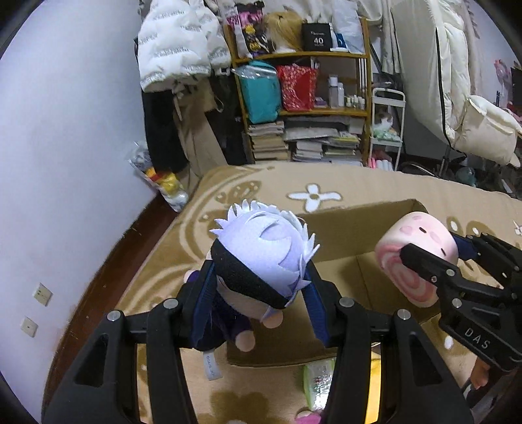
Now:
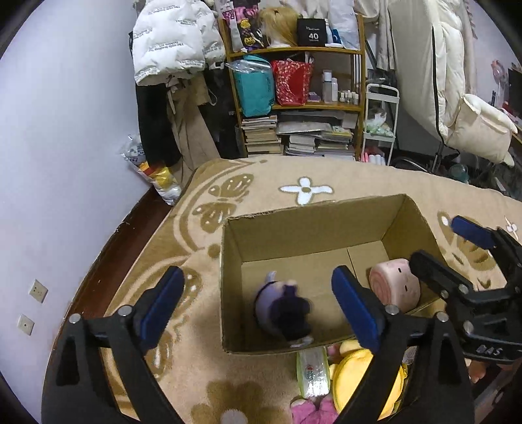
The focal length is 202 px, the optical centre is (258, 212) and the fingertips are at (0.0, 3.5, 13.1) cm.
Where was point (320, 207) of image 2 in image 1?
[329, 214]
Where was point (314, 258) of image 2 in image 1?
[323, 266]
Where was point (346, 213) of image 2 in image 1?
[355, 220]
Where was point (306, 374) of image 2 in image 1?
[313, 386]
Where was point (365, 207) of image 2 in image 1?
[374, 213]
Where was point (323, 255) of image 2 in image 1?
[333, 263]
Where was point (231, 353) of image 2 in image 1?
[235, 365]
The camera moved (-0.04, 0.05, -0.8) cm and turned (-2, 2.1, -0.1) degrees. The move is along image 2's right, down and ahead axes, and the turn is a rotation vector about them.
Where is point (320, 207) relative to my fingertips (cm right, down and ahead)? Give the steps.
In image 1: (329, 214)
Lens distortion: small
With the camera's turn undone = (329, 214) rotated by (2, -2.1, 0.1) degrees = (321, 207)
Parallax in x = 321 - 320 = 1 px, too small to triangulate
Depth by eye ≈ 22.6 cm
Right of the camera ≈ 7.3 cm
Down from the camera ≈ -0.6 cm
Offset = (right, down, depth) - fingertips = (7.3, -0.6, 22.6) - (0.0, 3.5, 13.1) = (7.3, -4.1, 9.5) cm
Between the fingers? no
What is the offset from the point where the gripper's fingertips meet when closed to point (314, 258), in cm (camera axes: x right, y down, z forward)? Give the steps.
In image 1: (323, 266)
Lens distortion: small
With the camera's turn undone = (323, 266) rotated by (2, -2.1, 0.1) degrees = (314, 258)
Parallax in x = 314 - 314 = 0 px, too small to triangulate
Depth by eye ≈ 29.5 cm
Right of the camera ≈ 8.6 cm
Down from the camera ≈ 7.0 cm
Offset = (right, down, depth) - fingertips = (8.6, 7.0, 29.5) - (0.0, 3.5, 13.1) = (8.6, 3.5, 16.4) cm
Between the fingers? no
